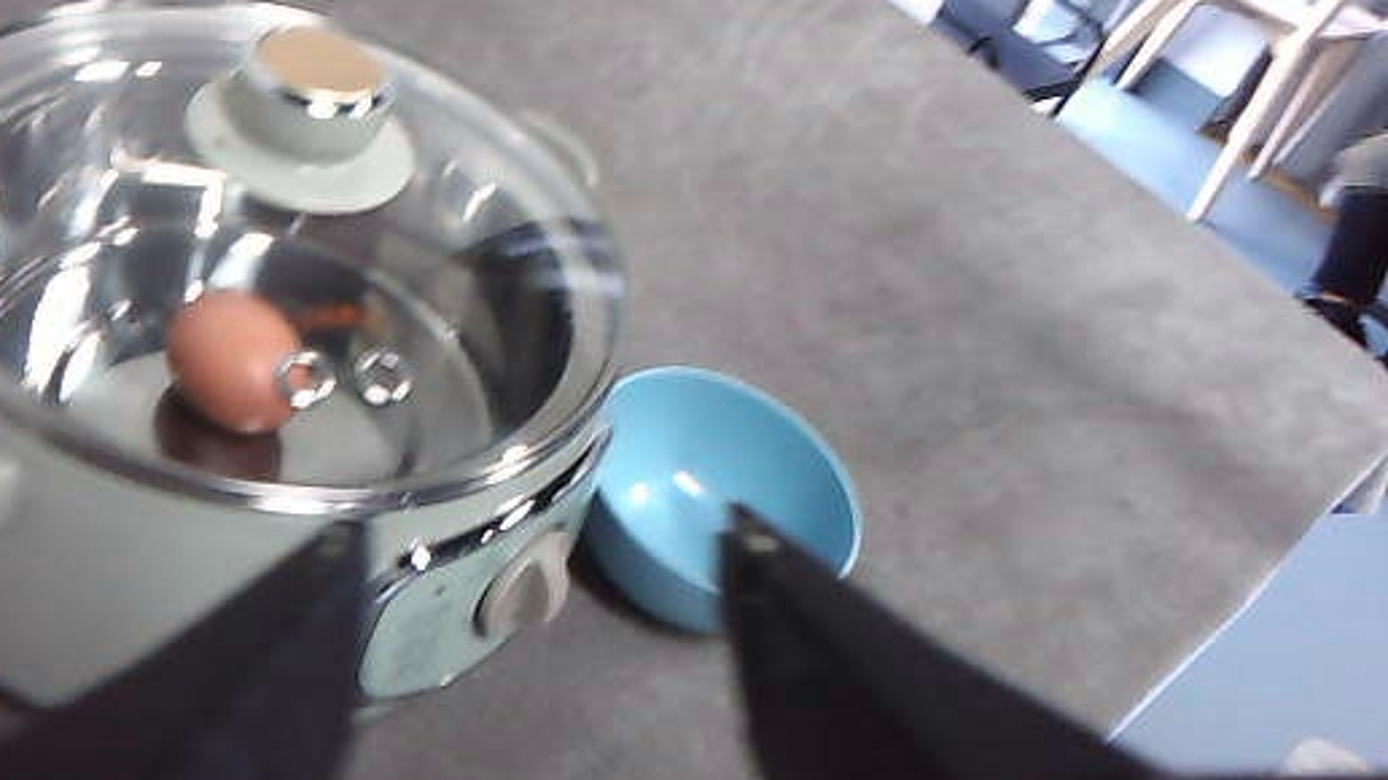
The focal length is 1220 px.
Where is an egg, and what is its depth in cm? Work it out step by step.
Position in the image: (232, 340)
Edges: (234, 291), (234, 429)
Apparent span = 429 - 291 = 138 px
Real span ≈ 4.9 cm
Distance from the camera = focal length × real span / apparent span = 1220 × 4.9 / 138 = 43.3 cm
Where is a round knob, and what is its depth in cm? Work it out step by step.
Position in the image: (531, 593)
Edges: (486, 635), (569, 551)
Apparent span = √((569 - 486)² + (635 - 551)²) = 118 px
Real span ≈ 3.7 cm
Distance from the camera = focal length × real span / apparent span = 1220 × 3.7 / 118 = 38.3 cm
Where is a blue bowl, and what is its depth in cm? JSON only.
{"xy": [703, 439], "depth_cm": 53.9}
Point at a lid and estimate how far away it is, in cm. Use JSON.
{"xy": [111, 162], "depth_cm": 43.0}
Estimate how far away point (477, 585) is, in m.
0.360
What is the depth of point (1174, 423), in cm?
72.6
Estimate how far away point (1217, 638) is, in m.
0.619
